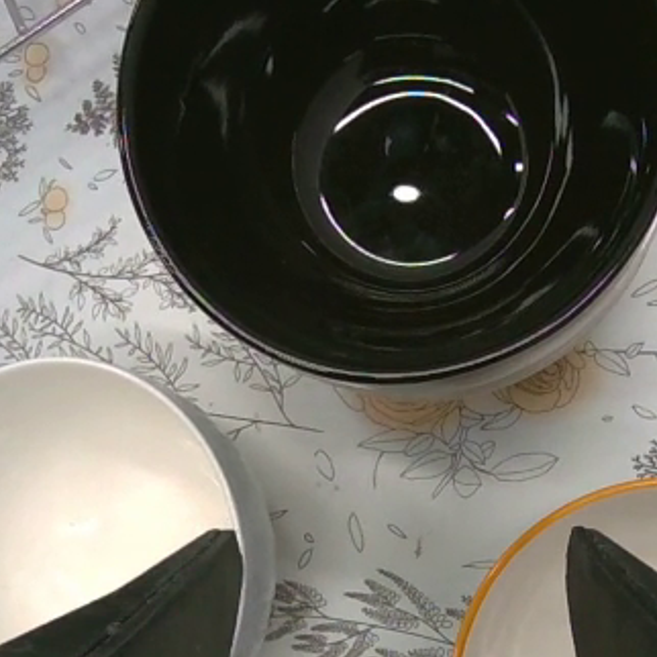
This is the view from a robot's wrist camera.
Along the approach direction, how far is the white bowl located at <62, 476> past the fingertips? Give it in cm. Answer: 7.8 centimeters
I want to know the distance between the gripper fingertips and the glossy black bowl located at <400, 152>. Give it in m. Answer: 0.106 meters
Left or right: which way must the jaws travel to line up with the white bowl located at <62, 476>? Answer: Left
